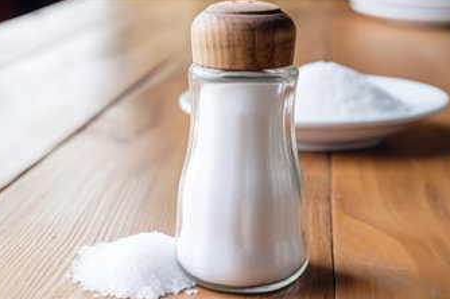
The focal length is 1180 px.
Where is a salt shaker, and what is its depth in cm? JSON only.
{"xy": [241, 154], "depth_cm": 44.4}
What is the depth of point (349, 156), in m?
0.621
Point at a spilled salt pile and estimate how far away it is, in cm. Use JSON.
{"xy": [131, 268], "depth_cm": 45.6}
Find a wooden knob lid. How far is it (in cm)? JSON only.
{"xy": [243, 37], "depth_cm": 42.0}
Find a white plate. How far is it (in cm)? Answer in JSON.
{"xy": [364, 129], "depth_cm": 60.3}
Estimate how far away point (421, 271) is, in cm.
47.2
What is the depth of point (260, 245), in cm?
44.3
